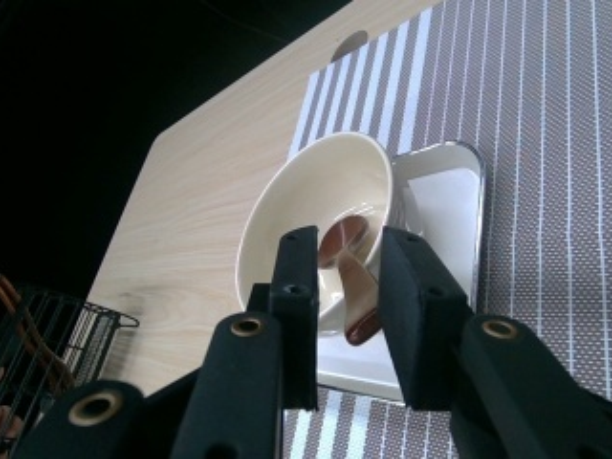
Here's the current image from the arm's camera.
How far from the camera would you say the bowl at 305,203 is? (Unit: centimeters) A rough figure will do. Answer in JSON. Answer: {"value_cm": 29}
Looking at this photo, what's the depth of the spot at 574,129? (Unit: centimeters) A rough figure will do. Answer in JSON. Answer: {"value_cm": 22}
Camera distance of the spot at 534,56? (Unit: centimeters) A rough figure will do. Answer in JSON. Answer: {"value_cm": 25}
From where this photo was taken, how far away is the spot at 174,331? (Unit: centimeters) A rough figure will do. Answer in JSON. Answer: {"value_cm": 44}
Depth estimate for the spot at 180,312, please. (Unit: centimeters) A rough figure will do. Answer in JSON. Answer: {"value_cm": 45}
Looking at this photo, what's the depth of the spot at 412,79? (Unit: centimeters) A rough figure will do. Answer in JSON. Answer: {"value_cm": 33}
